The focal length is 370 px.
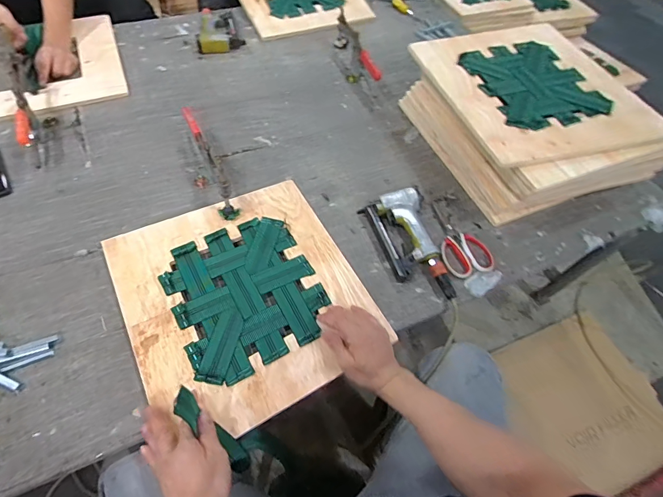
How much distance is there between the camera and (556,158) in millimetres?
732

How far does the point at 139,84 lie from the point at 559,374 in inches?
59.62

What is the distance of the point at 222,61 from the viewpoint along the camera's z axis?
107.1 centimetres

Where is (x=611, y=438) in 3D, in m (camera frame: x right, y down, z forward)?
(0.796, 0.542, 1.088)

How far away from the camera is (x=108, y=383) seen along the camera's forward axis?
587 mm

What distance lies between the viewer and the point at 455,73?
2.736 ft

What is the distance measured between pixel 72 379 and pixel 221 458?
297 millimetres

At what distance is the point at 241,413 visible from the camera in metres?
0.560

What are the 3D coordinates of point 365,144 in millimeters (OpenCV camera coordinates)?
(85, -263, 943)

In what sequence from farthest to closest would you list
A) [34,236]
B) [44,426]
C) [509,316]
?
1. [509,316]
2. [34,236]
3. [44,426]

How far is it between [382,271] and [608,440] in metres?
0.912

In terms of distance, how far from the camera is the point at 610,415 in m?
1.132

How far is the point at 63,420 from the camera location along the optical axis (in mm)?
555

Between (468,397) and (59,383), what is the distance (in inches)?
25.95

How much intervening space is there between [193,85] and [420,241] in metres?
0.745

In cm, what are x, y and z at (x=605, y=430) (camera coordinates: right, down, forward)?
(78.5, 52.3, 109.7)

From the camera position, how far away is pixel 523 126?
752 millimetres

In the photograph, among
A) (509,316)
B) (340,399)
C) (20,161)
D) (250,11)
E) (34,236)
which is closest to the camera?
(34,236)

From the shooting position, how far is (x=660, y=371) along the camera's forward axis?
1226 mm

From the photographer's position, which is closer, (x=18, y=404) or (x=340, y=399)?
(x=18, y=404)

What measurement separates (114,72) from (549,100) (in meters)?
1.075

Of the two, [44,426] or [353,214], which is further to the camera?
[353,214]

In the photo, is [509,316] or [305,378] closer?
[305,378]
